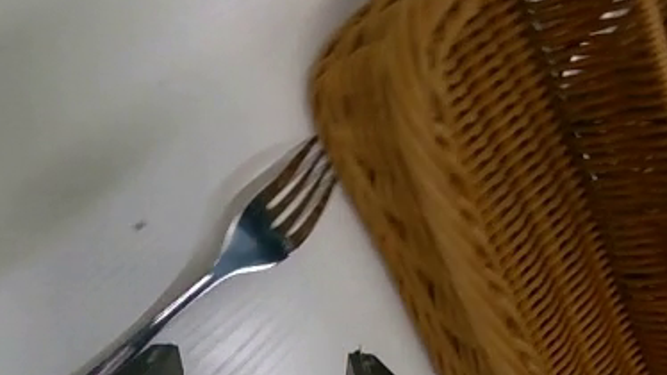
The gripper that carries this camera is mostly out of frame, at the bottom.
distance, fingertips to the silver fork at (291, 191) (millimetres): 102
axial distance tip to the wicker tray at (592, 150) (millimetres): 157
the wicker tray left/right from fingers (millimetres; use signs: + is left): -138
